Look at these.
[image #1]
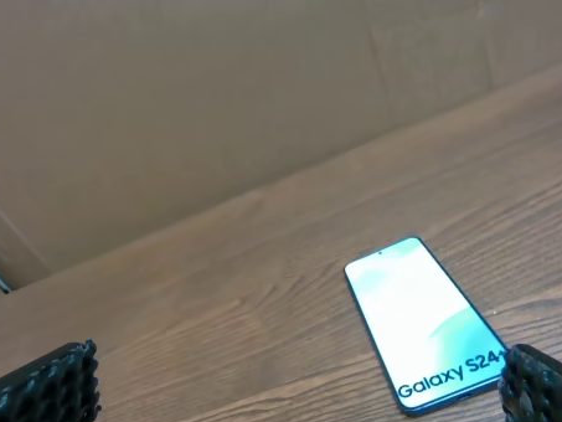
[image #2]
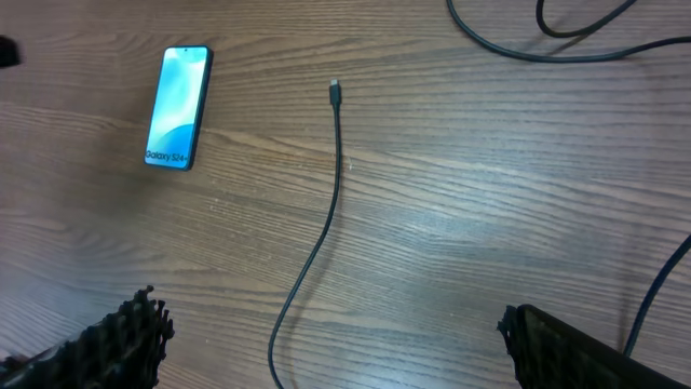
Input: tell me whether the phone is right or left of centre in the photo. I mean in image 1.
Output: right
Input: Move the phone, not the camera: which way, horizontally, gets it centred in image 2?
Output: right
